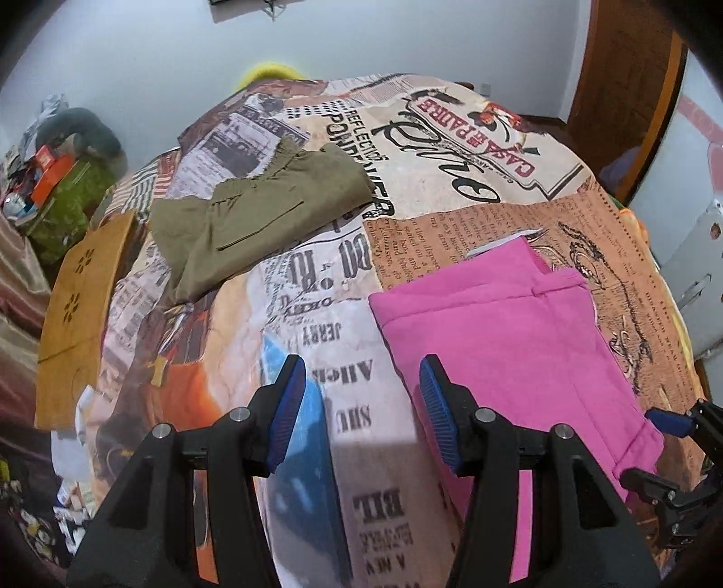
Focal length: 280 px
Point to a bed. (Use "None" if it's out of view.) 452,149
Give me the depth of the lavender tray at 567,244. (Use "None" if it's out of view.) None
